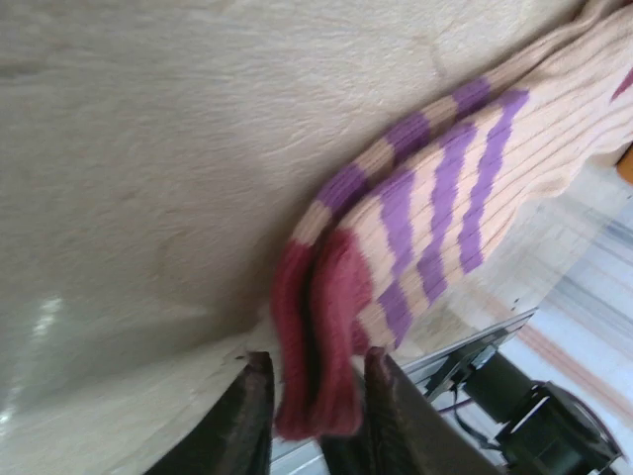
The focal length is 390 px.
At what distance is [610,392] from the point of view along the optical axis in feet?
2.033

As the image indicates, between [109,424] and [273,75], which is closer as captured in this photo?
[273,75]

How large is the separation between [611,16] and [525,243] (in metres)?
0.182

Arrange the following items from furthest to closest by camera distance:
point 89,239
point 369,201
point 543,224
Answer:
point 543,224 → point 369,201 → point 89,239

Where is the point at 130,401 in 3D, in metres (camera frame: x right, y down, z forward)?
(-0.045, 0.041, 0.094)

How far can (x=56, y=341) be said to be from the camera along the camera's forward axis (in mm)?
70

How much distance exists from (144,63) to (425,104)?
69 millimetres

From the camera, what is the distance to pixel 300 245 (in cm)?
8.7

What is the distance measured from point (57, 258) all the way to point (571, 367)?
0.777m

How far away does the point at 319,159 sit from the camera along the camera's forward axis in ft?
0.278

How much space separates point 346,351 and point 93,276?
2.25 inches

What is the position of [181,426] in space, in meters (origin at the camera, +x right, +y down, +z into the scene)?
(-0.040, 0.059, 0.118)

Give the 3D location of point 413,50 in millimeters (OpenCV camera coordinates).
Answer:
(22, -39, 82)

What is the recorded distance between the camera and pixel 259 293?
101mm

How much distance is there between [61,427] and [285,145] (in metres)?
0.078

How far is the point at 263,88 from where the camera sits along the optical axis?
0.213 feet

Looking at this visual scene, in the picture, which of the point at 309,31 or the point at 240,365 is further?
the point at 240,365

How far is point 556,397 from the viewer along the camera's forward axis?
356mm

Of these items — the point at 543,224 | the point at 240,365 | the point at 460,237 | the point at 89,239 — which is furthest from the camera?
the point at 543,224

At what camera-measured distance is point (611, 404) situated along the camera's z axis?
622 millimetres

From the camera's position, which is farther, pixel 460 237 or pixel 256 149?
pixel 460 237

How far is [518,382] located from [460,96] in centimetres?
39.4

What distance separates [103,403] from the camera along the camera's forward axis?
0.289ft
